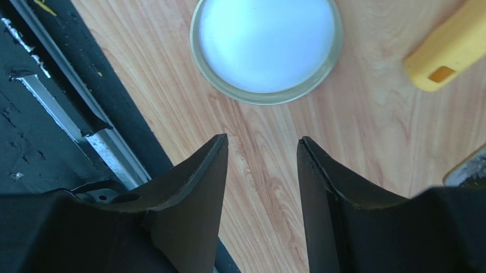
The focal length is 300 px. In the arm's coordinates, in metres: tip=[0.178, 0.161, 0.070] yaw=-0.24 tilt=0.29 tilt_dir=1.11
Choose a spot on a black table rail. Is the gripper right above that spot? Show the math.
Black table rail: at (48, 100)
Going straight down, the gripper lands at: (256, 83)
Gap right in the image ≈ -0.141 m
Gap up in the image ≈ -0.008 m
Image right, in the arm's axes = (cos(yaw), sin(yaw)) = (cos(-0.24), sin(-0.24)) = (0.971, -0.238)
Image up, in the arm's axes = (-sin(yaw), cos(yaw)) = (0.238, 0.971)
Move = gap right × image right + gap up × image up = -0.141 × (0.971, -0.238) + (-0.008) × (0.238, 0.971) = (-0.139, 0.026) m
New position = tip + move = (0.178, 0.161) + (-0.139, 0.026) = (0.039, 0.187) m
Distance to move = √((-0.139)² + 0.026²) = 0.141 m
Lined up (within 0.02 m)? 0.141 ≥ 0.02, so no
